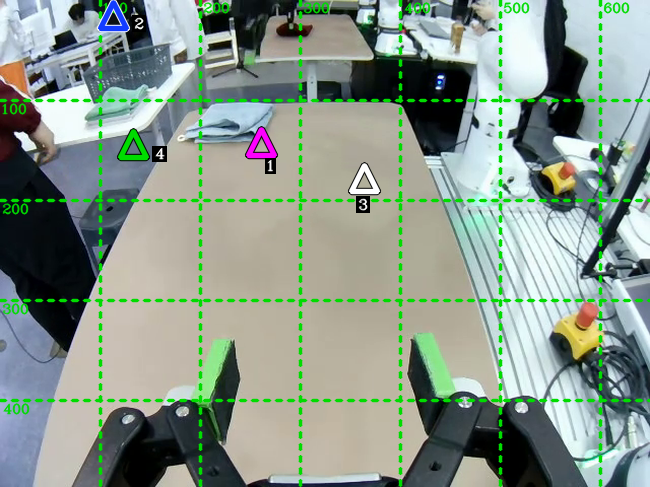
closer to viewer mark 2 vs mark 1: mark 1
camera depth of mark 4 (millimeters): 2595
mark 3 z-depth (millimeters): 707
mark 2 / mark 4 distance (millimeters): 1902
